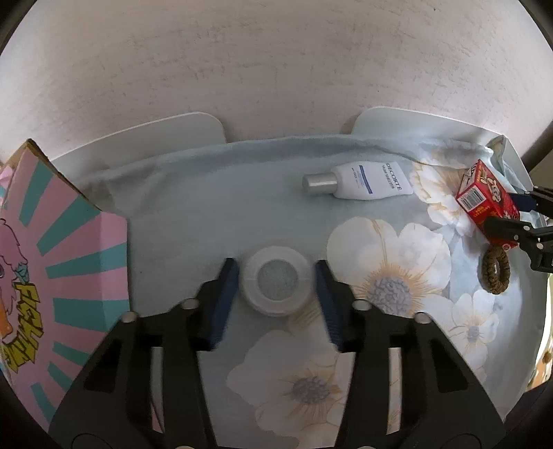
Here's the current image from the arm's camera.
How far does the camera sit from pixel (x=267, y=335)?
about 4 inches
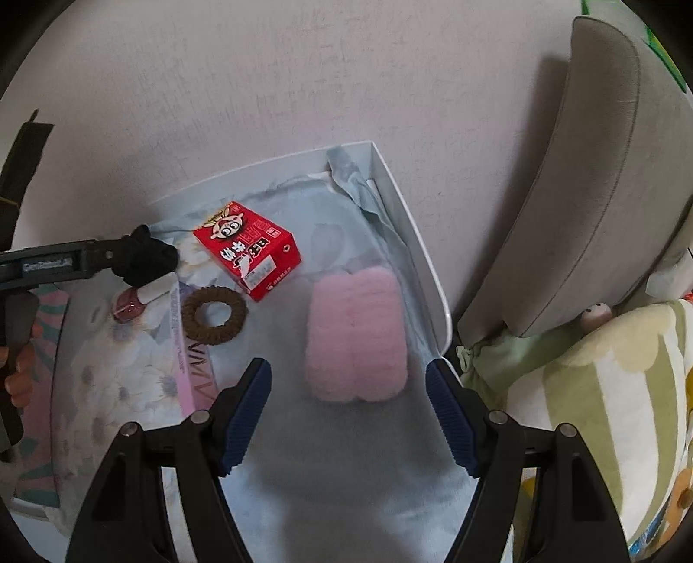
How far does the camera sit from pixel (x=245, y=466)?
about 5 inches
